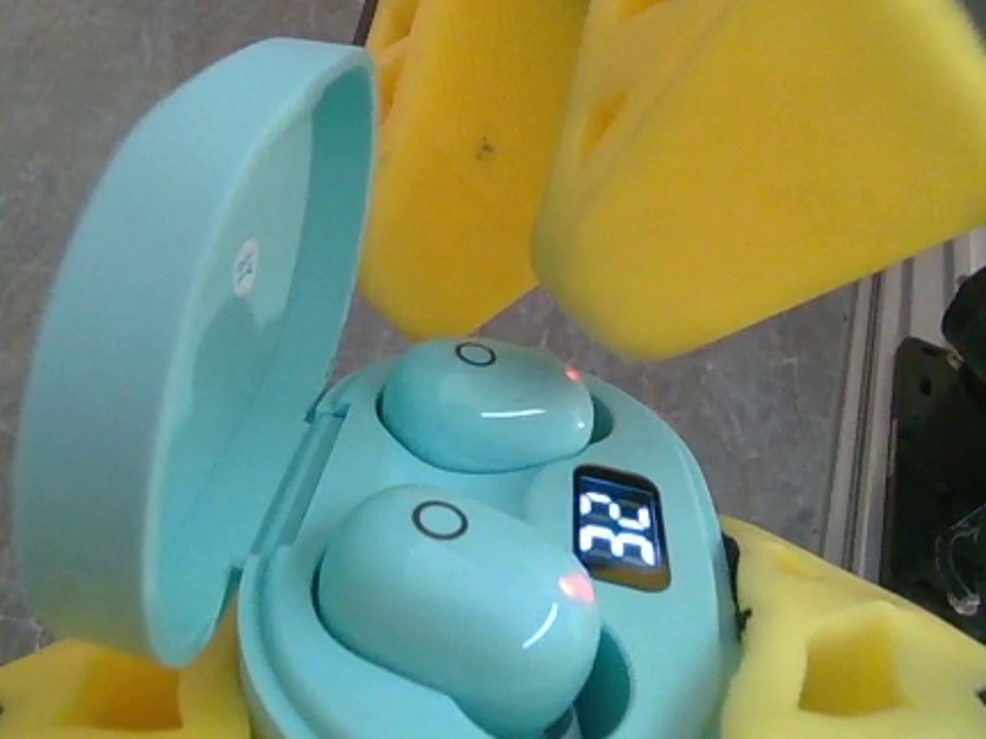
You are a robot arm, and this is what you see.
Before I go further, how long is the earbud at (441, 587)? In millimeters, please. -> 20
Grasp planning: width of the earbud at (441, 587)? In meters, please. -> 0.013
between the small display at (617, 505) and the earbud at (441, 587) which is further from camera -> small display
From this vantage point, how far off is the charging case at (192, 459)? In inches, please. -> 2.9
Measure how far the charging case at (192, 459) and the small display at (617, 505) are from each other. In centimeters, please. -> 3.7
